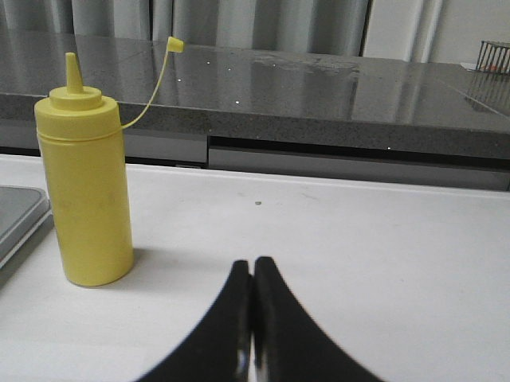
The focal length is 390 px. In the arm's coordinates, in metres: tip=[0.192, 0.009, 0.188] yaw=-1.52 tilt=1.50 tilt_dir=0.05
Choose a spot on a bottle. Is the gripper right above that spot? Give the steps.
Bottle: pixel (80, 137)
Going straight down, the gripper lands: below the image
Gap right in the image ≈ -0.132 m
Gap up in the image ≈ 0.187 m
Image right, in the arm's axes = (cos(yaw), sin(yaw)) = (cos(-1.52), sin(-1.52)) = (0.051, -0.999)
Image up, in the arm's axes = (-sin(yaw), cos(yaw)) = (0.999, 0.051)
Move = gap right · image right + gap up · image up = -0.132 · (0.051, -0.999) + 0.187 · (0.999, 0.051) = (0.180, 0.141) m
New position = tip + move = (0.192, 0.009) + (0.180, 0.141) = (0.372, 0.150) m
Distance to move = √(0.180² + 0.141²) = 0.229 m
Lined up (within 0.02 m)? 0.229 ≥ 0.02, so no
